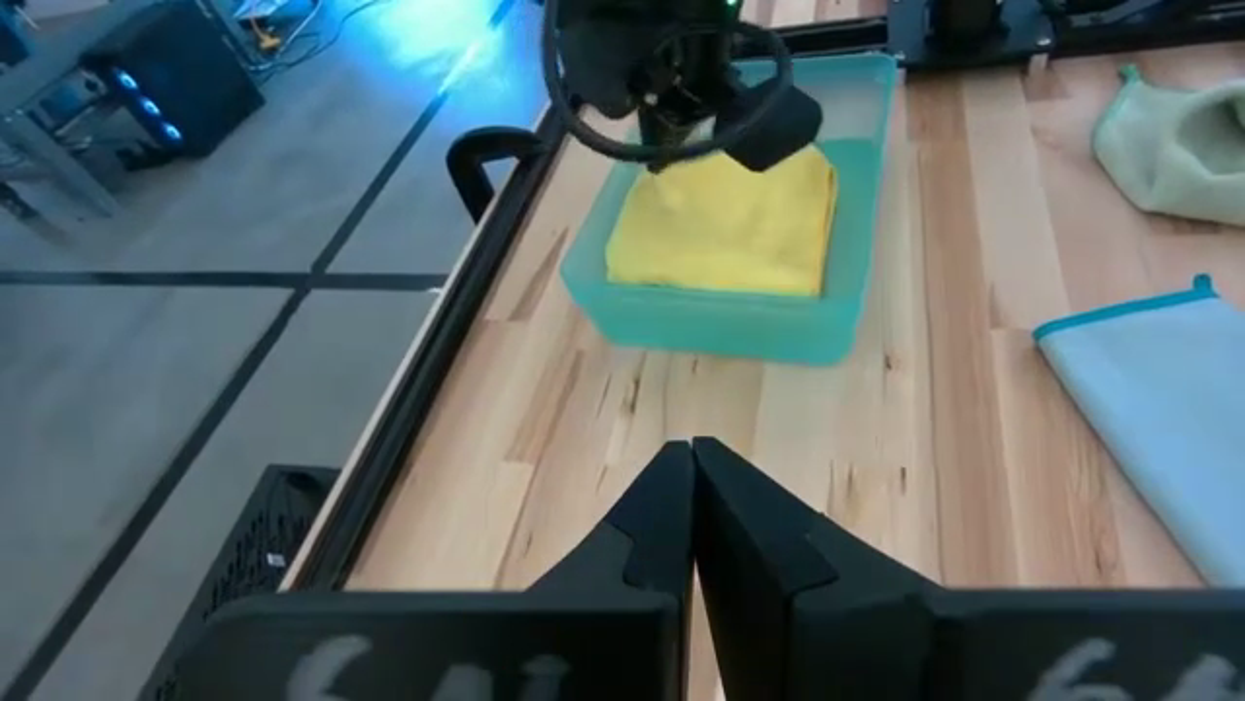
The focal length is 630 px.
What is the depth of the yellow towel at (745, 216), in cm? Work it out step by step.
Real span: about 13.1 cm
Edge pixels: (623, 209), (827, 222)
Apparent span = sqrt((827 - 623)^2 + (222 - 209)^2) = 204 px
Distance = focal length * real span / apparent span = 630 * 13.1 / 204 = 40.5 cm
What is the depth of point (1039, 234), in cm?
41.0
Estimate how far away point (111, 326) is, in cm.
212.7
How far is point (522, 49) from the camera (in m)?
2.731
